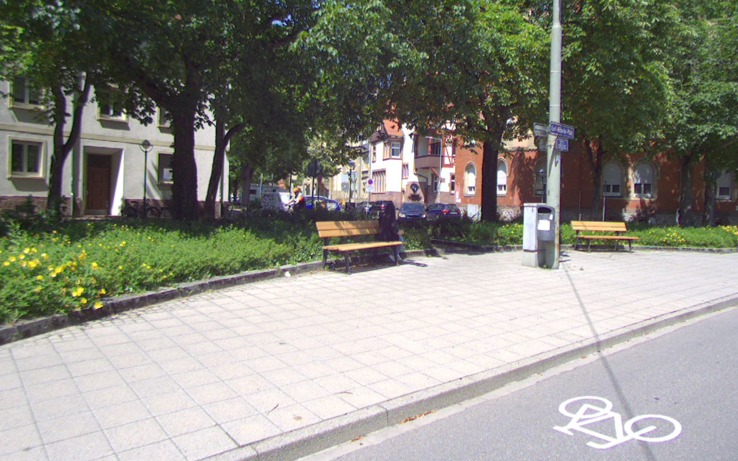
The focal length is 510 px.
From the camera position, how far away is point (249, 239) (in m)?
8.58

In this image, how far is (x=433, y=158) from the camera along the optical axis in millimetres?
54568

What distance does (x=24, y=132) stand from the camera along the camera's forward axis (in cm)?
2246

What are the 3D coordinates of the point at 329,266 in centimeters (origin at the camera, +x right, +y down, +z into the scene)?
(-71, 60, 908)

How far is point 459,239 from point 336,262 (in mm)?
6806

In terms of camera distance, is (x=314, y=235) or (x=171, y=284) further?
(x=314, y=235)

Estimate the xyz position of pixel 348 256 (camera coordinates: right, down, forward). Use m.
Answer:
(-0.36, 0.42, 8.87)

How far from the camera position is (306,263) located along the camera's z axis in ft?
28.6

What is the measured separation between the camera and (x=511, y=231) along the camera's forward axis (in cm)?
1450

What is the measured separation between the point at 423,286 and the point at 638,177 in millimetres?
33533

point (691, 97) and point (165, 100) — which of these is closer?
point (165, 100)

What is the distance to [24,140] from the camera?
886 inches

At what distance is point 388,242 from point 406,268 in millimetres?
574

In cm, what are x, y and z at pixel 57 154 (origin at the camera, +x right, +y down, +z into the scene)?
(-1263, -294, 2033)

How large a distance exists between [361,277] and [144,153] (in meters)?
22.2

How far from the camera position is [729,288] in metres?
9.42

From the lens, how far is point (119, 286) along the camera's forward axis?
5.83 meters

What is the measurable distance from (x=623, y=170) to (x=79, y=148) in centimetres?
3382

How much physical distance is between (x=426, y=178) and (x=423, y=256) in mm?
47751

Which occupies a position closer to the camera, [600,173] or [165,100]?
[165,100]

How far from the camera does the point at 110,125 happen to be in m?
25.3

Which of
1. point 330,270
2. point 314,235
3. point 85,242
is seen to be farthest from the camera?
point 314,235

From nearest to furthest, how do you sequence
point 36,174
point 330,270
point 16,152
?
point 330,270 < point 36,174 < point 16,152
